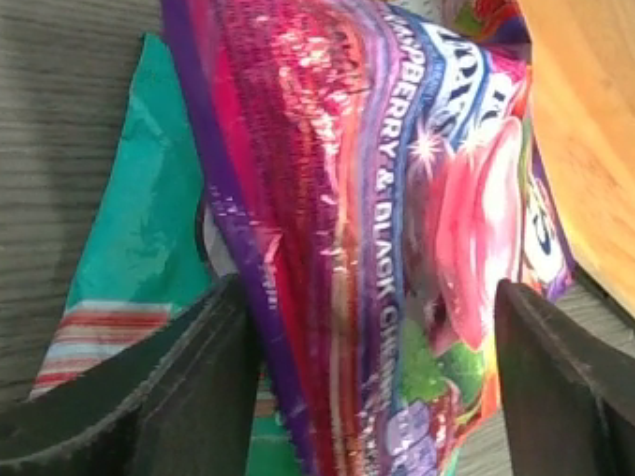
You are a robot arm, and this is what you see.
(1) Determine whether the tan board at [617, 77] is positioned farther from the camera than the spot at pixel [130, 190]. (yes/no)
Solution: yes
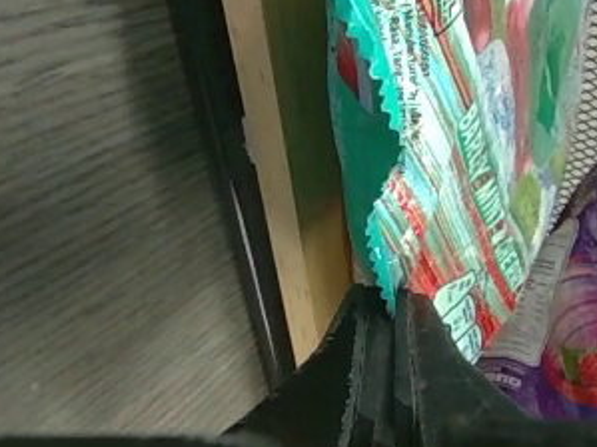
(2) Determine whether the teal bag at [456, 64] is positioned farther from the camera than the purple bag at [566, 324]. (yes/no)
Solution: no
